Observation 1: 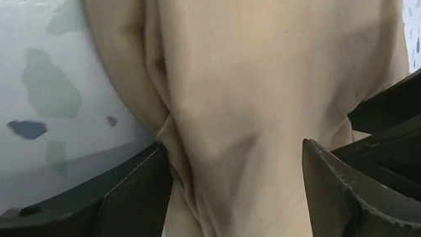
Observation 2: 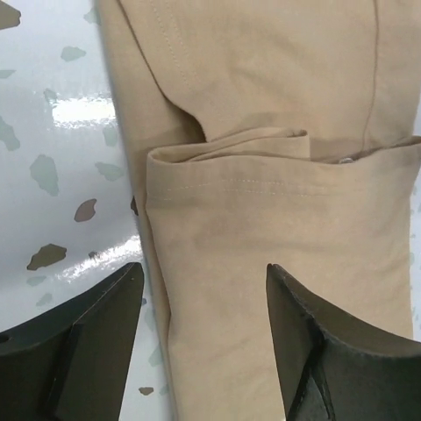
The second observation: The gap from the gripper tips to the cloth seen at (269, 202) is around 76 mm.
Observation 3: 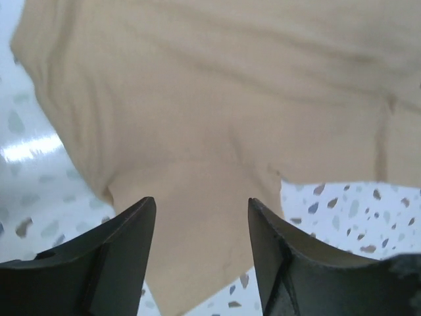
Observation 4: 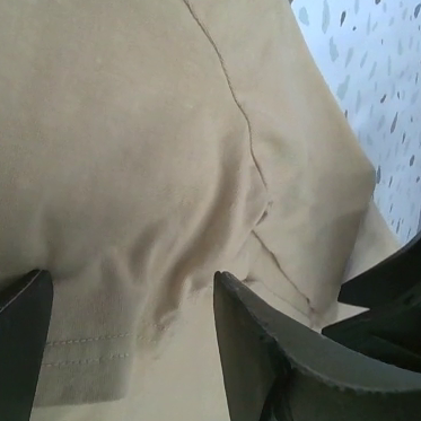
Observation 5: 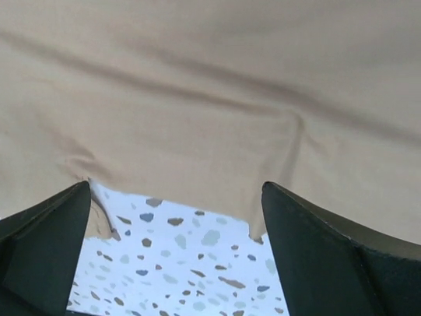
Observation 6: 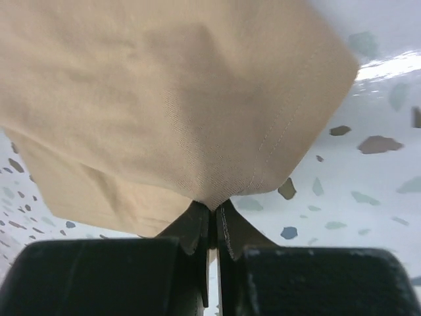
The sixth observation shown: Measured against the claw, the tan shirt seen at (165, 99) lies left.
